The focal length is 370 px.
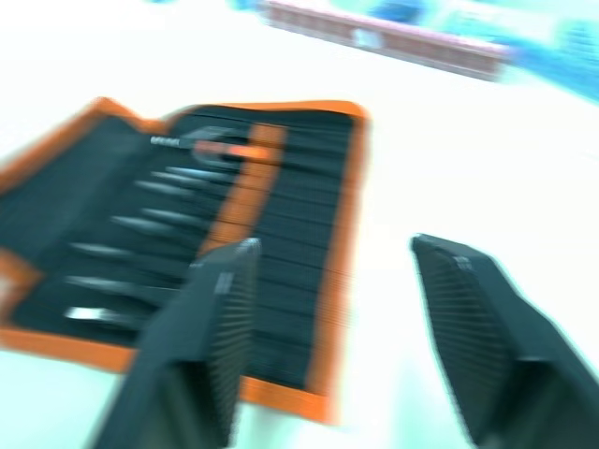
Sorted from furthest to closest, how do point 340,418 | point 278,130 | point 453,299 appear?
point 278,130 > point 340,418 > point 453,299

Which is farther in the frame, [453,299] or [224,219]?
[224,219]

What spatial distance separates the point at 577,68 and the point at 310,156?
0.318 m

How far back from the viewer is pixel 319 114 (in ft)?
0.905

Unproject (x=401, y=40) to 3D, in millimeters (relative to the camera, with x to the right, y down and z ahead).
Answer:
(113, -201, 401)

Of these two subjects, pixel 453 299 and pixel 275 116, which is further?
pixel 275 116

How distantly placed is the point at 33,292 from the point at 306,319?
0.422 ft

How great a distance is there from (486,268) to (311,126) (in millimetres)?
209

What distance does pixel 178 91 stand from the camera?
31.3 centimetres

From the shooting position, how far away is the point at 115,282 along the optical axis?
0.173 meters

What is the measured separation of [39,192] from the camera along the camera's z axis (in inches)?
8.65

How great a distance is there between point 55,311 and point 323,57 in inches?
13.34

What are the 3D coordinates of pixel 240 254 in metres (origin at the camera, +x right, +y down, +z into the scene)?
(-0.013, 0.007, 0.081)

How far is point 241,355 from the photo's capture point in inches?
2.96

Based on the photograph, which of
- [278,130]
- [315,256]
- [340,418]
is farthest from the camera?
[278,130]

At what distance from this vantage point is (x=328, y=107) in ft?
0.947

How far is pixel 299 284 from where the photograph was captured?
0.173 metres

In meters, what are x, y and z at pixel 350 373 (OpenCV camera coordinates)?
(0.020, 0.061, 0.146)

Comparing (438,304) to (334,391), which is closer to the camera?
(438,304)

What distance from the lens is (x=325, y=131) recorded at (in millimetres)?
261

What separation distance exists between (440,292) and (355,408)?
7.7cm

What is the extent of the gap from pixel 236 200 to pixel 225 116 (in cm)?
9.2

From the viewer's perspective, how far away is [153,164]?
0.234m
